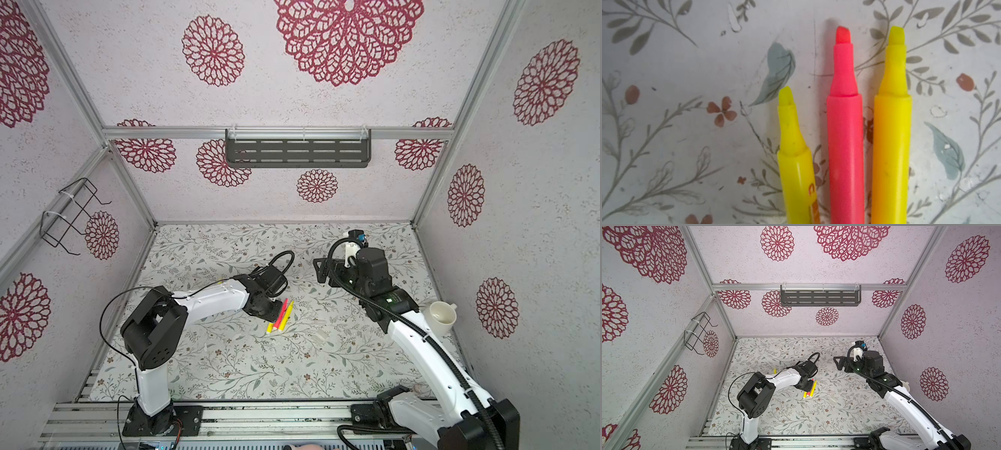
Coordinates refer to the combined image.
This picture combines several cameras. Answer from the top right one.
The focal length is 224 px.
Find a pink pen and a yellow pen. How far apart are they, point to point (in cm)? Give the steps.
Pink pen: pixel (845, 155), depth ≈ 9.7 cm
Yellow pen: pixel (797, 186), depth ≈ 9.5 cm
Difference in the image plane ≈ 2.4 cm
Depth difference = 9.7 − 9.5 = 0.2 cm
Distance = √(difference in the image plane² + depth difference²) = √(2.4² + 0.2²) = 2.4 cm
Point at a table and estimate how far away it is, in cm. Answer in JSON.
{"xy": [631, 120], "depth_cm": 9.9}
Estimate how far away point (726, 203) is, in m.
0.108
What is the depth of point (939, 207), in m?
0.115
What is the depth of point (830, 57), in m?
0.099
